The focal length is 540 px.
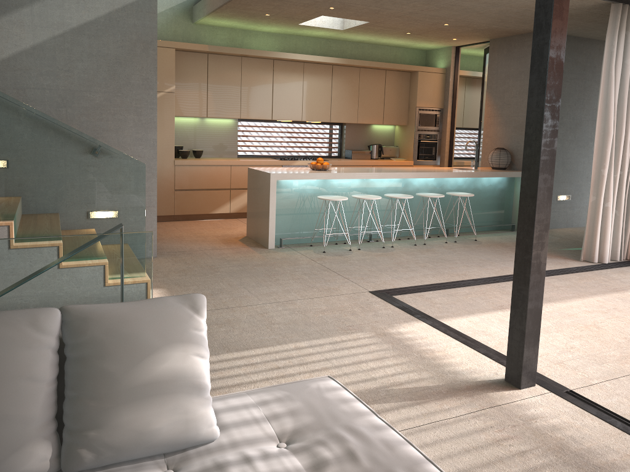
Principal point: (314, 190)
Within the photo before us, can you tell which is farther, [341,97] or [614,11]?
[341,97]

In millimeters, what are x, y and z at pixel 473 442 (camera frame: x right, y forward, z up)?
(753, 2585, -1198)

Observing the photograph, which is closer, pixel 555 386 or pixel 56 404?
pixel 56 404

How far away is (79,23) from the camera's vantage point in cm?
525

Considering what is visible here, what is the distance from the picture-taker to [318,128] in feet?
31.6

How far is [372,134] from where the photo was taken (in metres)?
9.95

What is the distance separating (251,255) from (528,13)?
14.8 feet

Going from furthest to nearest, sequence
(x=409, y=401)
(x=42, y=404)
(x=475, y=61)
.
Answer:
(x=475, y=61) → (x=409, y=401) → (x=42, y=404)

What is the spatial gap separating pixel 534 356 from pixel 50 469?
256 centimetres

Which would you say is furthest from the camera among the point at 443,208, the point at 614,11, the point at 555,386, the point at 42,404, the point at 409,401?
the point at 443,208

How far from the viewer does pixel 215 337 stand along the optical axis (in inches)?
147

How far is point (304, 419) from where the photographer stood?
2001 millimetres

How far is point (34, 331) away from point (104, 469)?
479mm

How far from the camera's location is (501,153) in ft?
27.0

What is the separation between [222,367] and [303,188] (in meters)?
3.63

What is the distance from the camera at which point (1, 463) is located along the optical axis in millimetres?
1542

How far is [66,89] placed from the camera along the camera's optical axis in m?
5.27

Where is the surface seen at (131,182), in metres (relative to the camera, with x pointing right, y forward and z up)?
(-1.47, 4.37, 0.07)

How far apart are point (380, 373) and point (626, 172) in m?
4.59

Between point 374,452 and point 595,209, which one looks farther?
point 595,209

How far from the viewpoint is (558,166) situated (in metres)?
8.39

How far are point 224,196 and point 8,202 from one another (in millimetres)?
4315

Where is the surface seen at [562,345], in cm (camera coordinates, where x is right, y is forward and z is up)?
(176, 387, -110)
